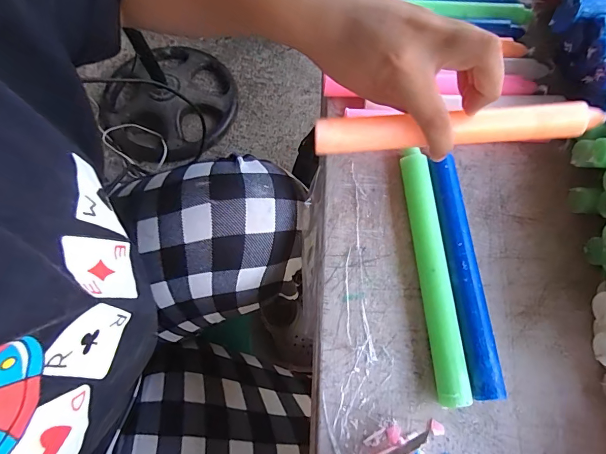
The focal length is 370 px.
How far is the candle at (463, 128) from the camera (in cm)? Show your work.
Edge pixels: (314, 137), (605, 117)
Real span ≈ 20.4 cm
Apparent span = √((605 - 314)² + (137 - 117)²) = 292 px
Distance = focal length · real span / apparent span = 370 · 20.4 / 292 = 25.8 cm
